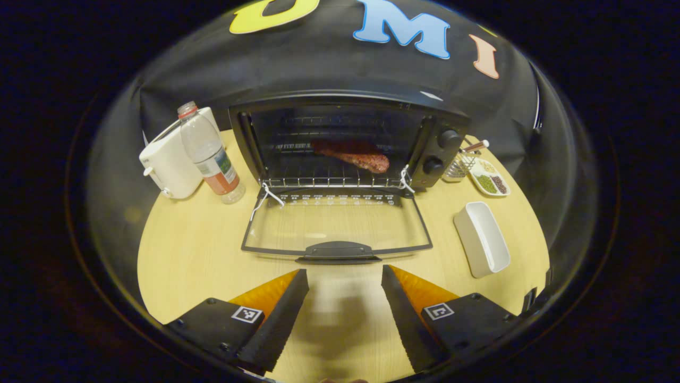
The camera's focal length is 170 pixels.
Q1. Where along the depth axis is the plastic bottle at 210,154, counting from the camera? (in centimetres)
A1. ~19.6 centimetres

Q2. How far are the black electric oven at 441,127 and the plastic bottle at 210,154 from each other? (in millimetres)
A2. ~341 millimetres

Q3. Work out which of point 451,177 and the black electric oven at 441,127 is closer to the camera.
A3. The black electric oven at 441,127

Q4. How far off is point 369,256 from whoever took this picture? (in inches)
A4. ~7.9 inches

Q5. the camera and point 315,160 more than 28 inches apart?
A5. Nope

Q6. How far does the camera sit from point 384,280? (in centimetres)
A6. ~13.6 centimetres

